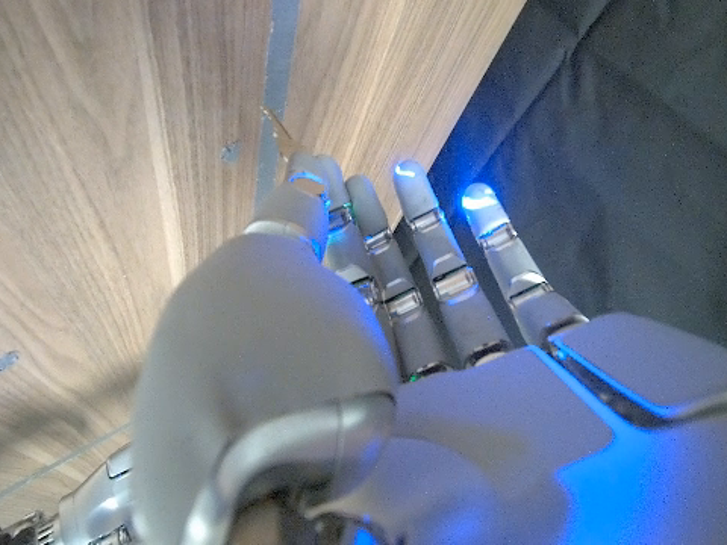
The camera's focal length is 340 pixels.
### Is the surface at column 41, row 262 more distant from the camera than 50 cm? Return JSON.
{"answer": false}

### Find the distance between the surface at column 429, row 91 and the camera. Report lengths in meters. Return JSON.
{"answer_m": 0.354}

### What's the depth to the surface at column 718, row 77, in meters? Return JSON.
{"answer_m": 0.286}

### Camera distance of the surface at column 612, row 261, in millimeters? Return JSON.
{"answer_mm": 369}

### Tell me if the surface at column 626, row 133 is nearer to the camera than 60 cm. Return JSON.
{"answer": true}

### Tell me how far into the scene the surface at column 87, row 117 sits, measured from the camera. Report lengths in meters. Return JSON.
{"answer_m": 0.178}

